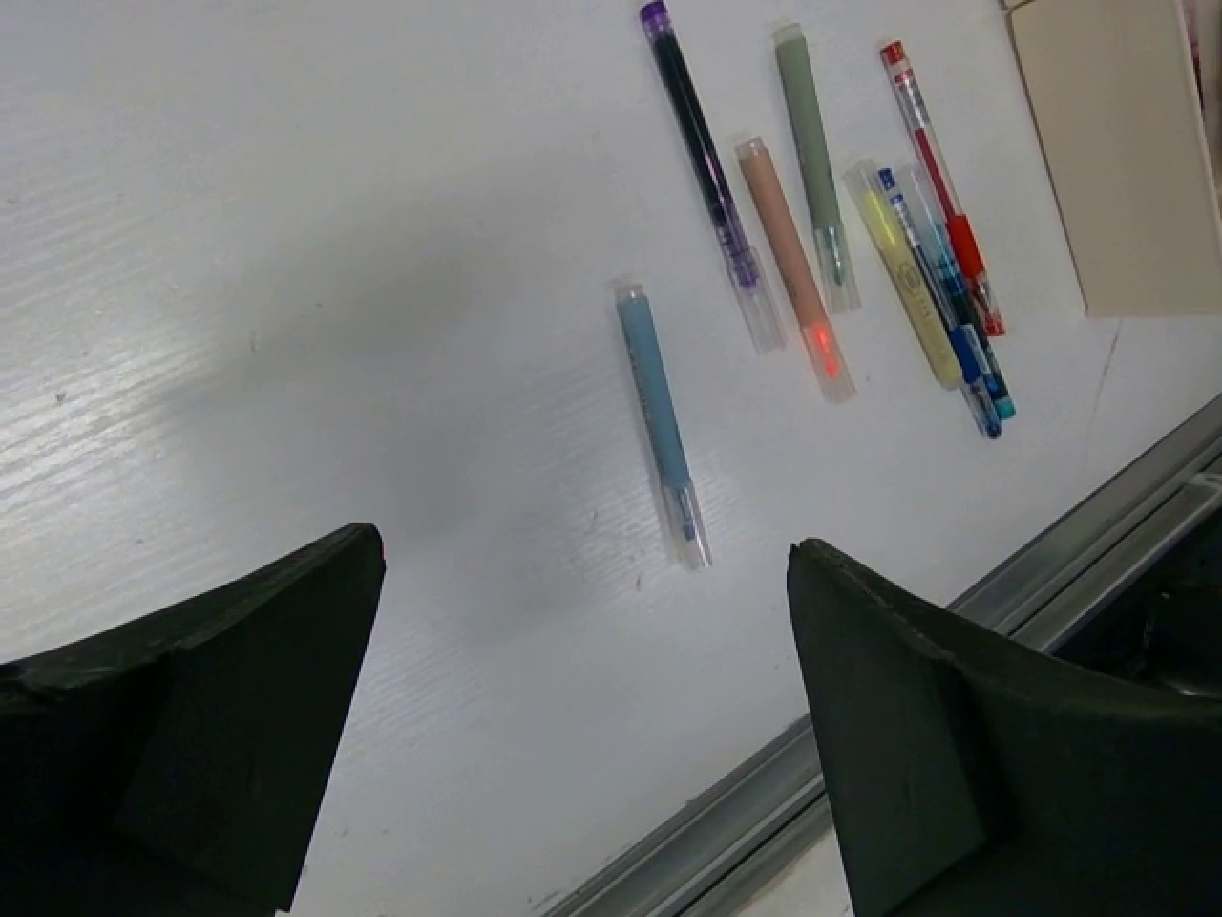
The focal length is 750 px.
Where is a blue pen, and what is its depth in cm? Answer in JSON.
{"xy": [684, 524], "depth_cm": 31.6}
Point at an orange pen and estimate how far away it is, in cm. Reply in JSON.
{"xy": [753, 153], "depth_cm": 30.3}
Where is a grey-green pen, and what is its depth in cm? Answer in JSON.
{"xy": [791, 42], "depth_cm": 30.3}
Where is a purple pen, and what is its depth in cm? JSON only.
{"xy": [753, 295], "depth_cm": 31.5}
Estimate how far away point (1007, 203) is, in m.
0.374
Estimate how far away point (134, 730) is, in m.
0.075
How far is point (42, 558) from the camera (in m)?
0.221
